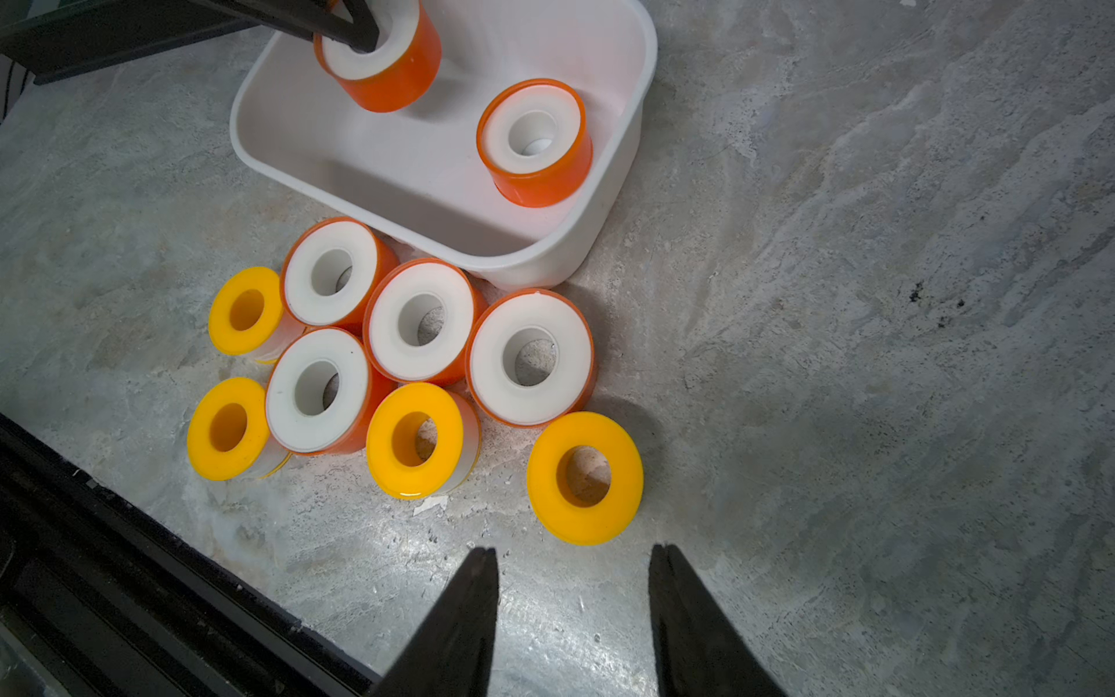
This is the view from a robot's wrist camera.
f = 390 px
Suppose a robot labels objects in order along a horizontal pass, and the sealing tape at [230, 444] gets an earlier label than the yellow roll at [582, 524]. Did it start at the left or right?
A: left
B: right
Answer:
A
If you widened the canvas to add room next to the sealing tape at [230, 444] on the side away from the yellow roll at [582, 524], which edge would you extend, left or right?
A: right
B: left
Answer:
B
